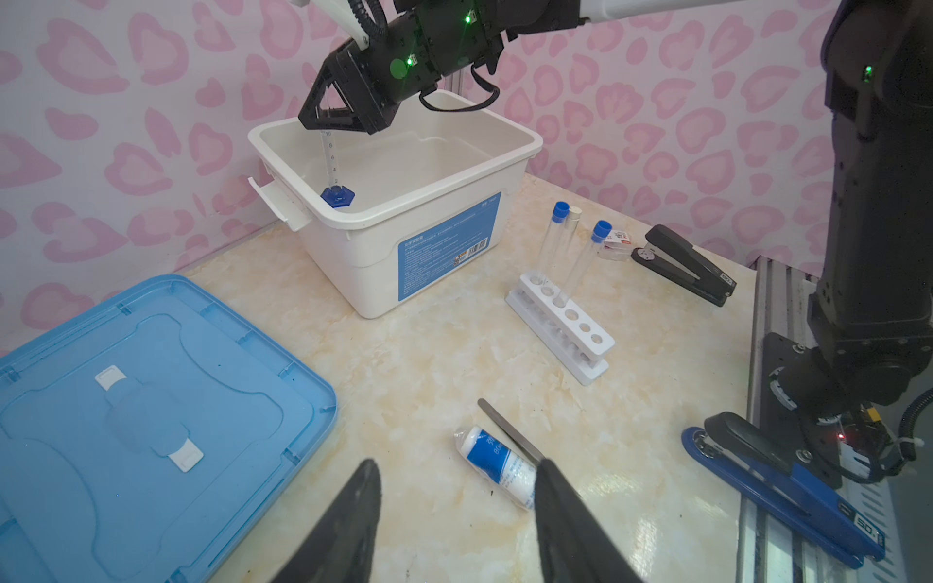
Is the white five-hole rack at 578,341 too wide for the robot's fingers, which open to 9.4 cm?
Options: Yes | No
No
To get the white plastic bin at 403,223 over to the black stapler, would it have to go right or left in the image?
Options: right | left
right
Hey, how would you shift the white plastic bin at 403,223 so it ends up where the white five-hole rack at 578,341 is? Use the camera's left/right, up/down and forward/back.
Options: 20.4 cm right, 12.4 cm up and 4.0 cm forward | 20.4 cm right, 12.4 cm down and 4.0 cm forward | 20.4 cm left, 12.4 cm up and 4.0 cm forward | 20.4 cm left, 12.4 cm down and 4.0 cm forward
20.4 cm right, 12.4 cm down and 4.0 cm forward
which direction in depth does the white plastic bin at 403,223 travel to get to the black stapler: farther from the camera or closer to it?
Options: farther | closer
farther
